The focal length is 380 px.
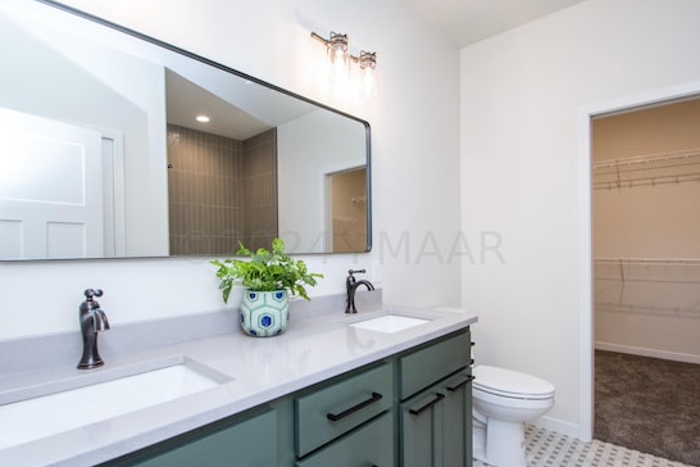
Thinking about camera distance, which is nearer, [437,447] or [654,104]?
[437,447]

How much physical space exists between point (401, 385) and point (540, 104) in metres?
2.11

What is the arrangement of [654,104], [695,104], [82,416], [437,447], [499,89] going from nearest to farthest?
1. [82,416]
2. [437,447]
3. [654,104]
4. [499,89]
5. [695,104]

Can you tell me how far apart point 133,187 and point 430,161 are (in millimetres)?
1813

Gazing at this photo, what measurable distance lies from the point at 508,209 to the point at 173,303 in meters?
2.20

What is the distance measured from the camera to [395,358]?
123 cm

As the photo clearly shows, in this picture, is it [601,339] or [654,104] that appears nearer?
[654,104]

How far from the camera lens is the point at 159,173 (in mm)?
1230

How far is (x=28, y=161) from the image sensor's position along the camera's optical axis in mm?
966

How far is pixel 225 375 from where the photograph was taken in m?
0.90

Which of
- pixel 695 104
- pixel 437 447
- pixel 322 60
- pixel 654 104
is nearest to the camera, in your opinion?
pixel 437 447

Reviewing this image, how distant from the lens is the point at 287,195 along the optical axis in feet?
5.37

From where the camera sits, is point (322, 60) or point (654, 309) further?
point (654, 309)

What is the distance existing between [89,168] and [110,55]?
1.15 feet

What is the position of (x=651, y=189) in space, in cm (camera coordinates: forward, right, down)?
(368, 288, -42)

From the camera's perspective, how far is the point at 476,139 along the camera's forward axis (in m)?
2.76

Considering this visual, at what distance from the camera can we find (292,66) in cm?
167

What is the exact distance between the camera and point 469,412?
5.39 ft

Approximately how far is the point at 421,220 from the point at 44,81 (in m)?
1.90

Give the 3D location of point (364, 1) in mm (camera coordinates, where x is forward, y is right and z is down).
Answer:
(2032, 76, -1214)

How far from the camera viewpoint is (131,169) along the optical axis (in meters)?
1.17

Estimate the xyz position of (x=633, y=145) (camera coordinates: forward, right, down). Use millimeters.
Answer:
(3765, 2762, -848)

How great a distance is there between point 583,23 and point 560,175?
35.6 inches
